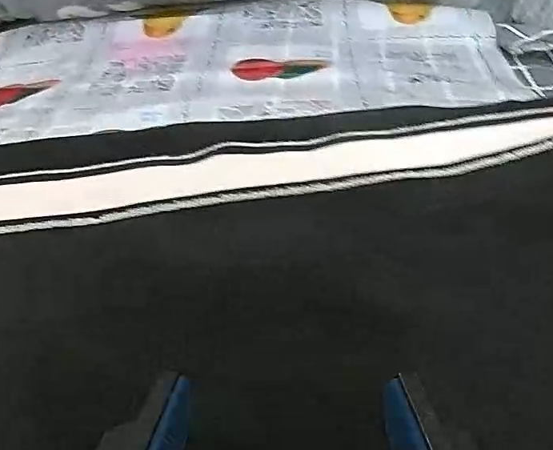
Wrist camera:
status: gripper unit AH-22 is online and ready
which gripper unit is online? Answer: AH-22
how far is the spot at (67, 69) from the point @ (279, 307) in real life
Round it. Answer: Approx. 0.37 m
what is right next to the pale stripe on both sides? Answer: thin black and whitish trim lines
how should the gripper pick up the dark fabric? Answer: pinch a fold and lift gently
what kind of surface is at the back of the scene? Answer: it's a light grey and white printed sheet with colorful fruit-like pictures on it.
